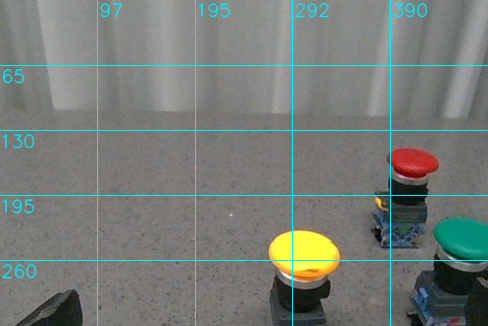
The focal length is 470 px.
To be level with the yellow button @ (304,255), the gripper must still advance thirteen centimetres.
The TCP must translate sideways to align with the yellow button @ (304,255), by three centimetres to the right.
